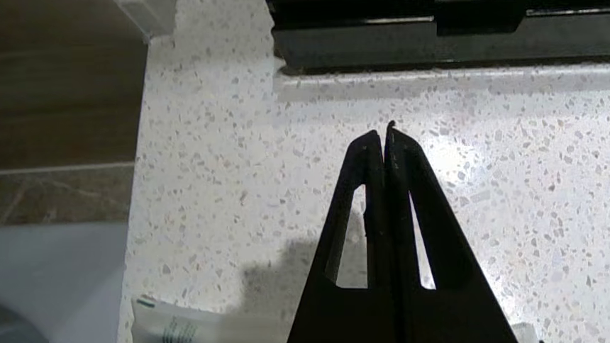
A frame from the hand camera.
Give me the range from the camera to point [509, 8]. The camera is 228 mm from point [509, 8].
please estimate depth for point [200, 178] About 292 mm from the camera.
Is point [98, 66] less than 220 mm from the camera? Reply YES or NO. NO
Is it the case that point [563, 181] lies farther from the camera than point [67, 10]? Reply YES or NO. NO
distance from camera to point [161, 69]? Around 320 mm.
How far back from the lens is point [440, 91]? Its depth is about 280 mm.
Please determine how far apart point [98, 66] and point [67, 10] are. I'd say 71 mm.
